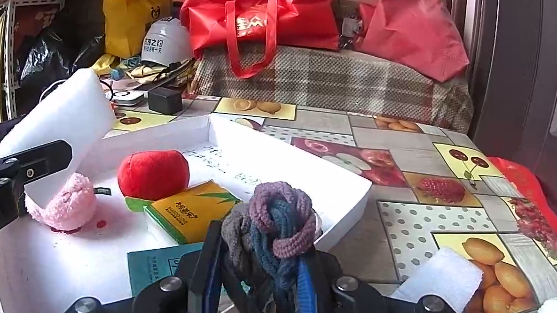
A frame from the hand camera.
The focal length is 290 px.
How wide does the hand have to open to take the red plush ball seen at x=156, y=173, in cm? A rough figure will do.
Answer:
About 4 cm.
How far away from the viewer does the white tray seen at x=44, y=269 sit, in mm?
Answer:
170 mm from the camera.
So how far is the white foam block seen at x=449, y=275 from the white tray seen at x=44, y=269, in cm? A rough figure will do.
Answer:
Looks like 32 cm.
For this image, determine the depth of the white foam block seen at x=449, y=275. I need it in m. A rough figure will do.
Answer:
0.18 m from the camera.
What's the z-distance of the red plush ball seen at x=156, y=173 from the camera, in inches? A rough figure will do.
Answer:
About 9 in.
